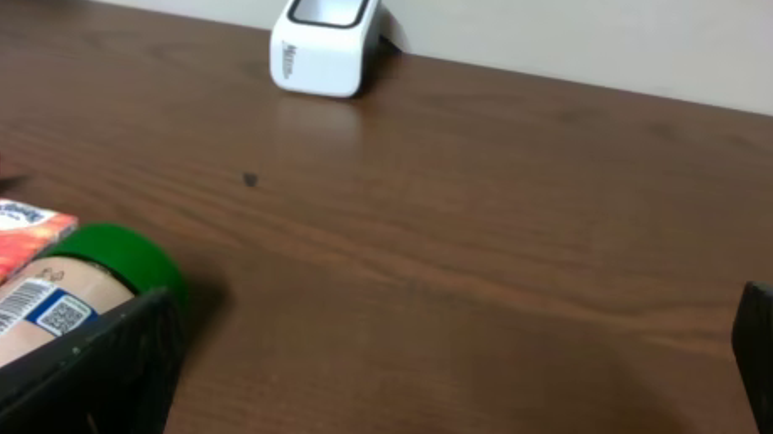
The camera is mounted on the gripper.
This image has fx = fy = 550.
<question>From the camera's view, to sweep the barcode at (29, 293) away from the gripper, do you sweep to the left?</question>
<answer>Yes</answer>
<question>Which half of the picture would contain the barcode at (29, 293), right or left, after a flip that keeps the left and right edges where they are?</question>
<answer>Left</answer>
